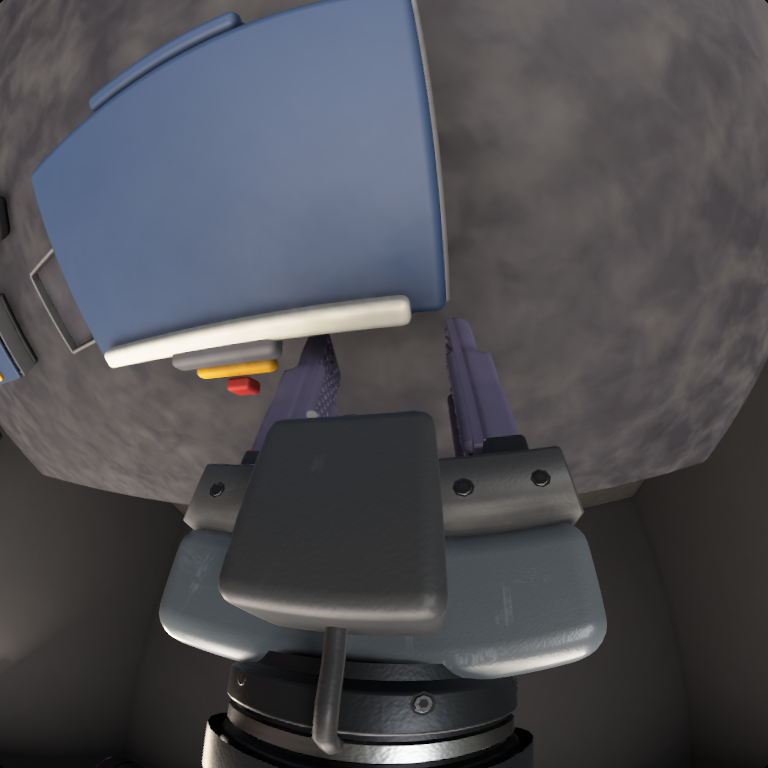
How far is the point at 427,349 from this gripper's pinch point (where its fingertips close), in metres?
0.045

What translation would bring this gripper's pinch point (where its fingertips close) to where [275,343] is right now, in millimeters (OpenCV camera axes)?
(-42, 2, -44)

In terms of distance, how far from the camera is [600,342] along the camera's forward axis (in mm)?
184

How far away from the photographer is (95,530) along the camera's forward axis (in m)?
1.258

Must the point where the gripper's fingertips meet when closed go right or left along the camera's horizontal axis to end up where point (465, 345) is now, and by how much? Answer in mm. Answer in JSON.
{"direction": "right", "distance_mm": 29}

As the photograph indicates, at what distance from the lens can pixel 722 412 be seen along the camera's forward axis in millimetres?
222

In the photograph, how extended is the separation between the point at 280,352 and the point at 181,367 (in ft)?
0.153

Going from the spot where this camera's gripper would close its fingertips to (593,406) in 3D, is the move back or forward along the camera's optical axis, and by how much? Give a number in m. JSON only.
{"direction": "forward", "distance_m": 0.063}

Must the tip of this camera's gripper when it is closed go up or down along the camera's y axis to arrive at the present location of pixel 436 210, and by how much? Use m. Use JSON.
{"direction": "up", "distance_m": 0.036}

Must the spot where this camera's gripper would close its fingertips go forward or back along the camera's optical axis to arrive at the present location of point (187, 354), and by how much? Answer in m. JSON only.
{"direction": "back", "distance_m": 0.041}

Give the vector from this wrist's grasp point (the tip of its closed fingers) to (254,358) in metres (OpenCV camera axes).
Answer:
(-0.051, 0.008, -0.042)

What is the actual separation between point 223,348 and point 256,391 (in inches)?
1.10

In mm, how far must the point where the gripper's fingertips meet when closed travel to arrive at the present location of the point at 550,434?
169

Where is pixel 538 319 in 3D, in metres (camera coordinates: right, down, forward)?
(0.092, -0.039, 0.177)

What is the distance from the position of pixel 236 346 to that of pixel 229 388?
0.081 feet

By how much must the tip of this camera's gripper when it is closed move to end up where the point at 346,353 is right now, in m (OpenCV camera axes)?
(-0.026, -0.002, 0.042)

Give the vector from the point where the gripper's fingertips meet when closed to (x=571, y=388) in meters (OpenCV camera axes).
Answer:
(0.133, 0.020, 0.053)

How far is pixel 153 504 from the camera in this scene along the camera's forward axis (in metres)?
1.820

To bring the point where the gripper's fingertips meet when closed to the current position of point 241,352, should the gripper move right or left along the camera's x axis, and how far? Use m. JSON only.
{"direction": "left", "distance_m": 0.056}

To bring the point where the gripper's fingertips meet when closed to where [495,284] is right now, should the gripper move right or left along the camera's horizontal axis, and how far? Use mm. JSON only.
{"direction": "right", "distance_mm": 58}
